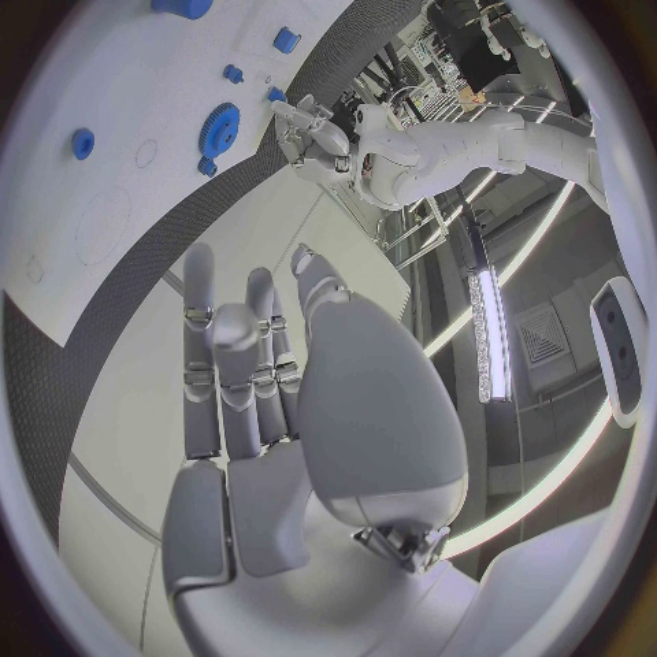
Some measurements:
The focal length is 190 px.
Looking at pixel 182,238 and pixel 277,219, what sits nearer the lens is pixel 182,238.
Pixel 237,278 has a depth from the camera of 114.6 cm.
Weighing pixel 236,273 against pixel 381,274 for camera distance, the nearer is pixel 236,273.
